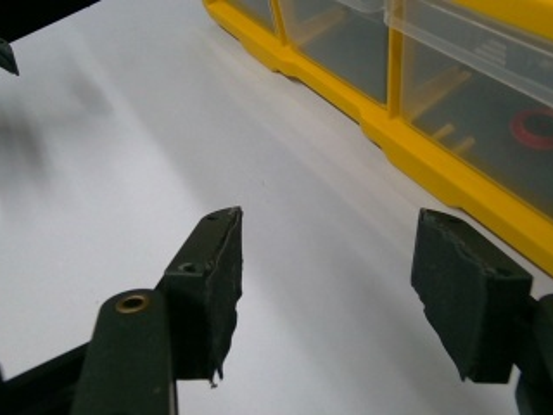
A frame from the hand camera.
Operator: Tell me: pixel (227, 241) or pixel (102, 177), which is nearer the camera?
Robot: Pixel (227, 241)
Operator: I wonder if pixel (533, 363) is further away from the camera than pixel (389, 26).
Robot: No
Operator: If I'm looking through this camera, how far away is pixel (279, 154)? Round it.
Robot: 27 cm
